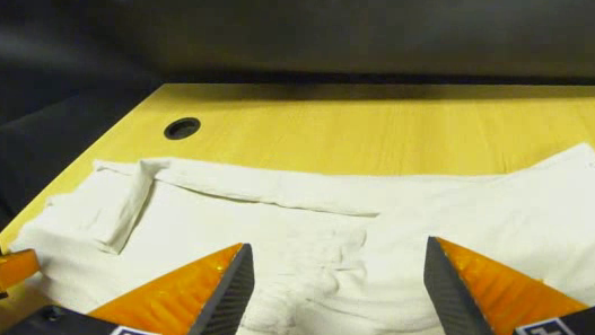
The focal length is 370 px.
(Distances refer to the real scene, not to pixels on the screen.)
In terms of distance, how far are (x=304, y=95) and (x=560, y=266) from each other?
0.463m

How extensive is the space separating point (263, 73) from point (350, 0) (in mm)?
206

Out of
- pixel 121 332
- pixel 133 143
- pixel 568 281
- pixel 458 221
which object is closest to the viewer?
pixel 121 332

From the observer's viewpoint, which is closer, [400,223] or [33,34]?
[400,223]

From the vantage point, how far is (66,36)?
1.679ft

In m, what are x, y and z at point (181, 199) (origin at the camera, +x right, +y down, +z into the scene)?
(-0.123, 0.042, 0.373)

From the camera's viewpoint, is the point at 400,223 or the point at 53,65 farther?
the point at 53,65

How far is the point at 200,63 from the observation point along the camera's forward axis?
53.7 cm

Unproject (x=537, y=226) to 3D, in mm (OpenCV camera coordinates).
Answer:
(188, 64, 242)

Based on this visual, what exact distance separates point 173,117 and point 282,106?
0.617 ft

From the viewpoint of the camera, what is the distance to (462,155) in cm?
39.8

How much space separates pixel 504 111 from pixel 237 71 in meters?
0.411

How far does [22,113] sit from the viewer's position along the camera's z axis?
0.616 metres

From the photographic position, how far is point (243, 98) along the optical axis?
59.2 centimetres

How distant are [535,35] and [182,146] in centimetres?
52.4

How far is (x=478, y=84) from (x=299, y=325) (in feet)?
1.549

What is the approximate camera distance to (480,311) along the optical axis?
3.78 inches

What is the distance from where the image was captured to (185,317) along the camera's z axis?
10.3 cm

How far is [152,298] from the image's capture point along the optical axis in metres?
0.113

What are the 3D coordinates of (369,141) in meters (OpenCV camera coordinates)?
(0.091, -0.036, 0.451)

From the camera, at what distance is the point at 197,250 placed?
12.46 inches

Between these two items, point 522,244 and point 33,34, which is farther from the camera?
point 33,34

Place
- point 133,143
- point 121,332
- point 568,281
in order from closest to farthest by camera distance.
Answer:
1. point 121,332
2. point 568,281
3. point 133,143
